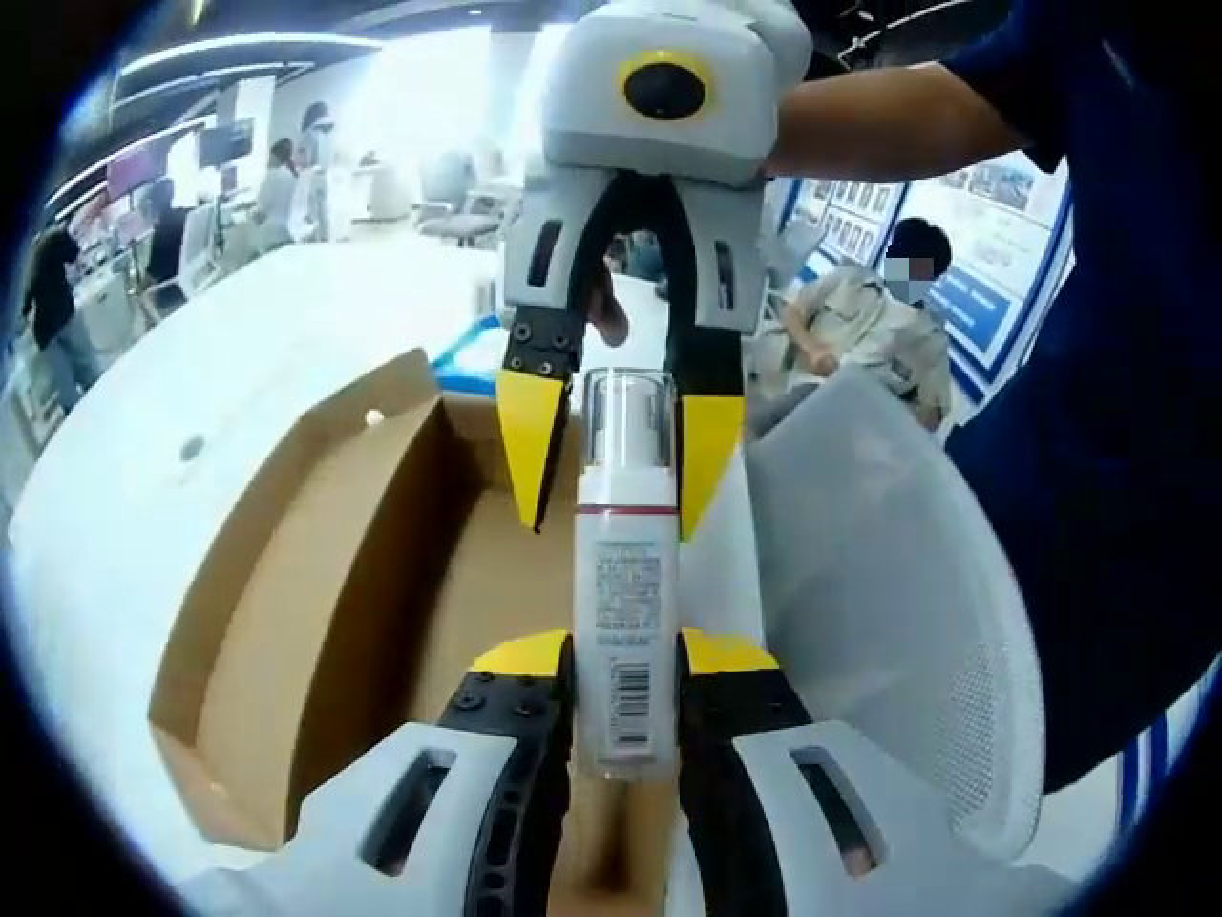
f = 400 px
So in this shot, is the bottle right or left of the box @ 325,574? right
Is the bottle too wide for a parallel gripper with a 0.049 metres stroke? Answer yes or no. no
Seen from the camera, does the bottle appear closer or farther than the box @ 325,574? closer
